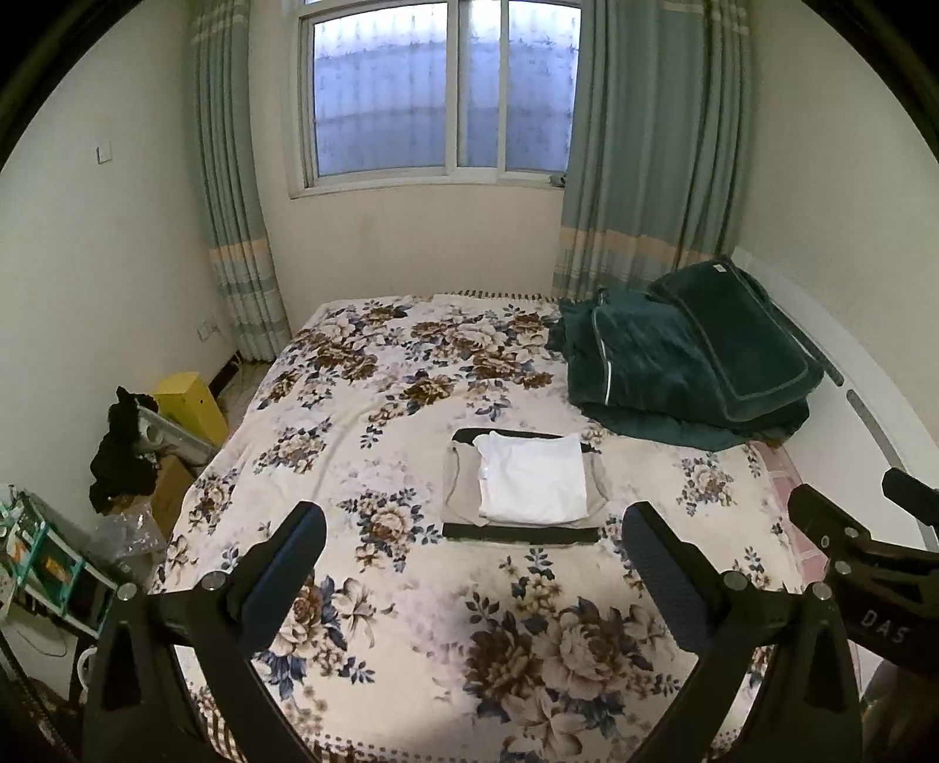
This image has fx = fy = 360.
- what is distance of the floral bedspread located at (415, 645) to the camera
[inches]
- Around 22.5 in
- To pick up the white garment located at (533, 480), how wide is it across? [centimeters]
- Around 22.7 cm
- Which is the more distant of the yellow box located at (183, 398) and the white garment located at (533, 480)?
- The yellow box
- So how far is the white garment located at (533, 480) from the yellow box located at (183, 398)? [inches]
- Around 60.4 in
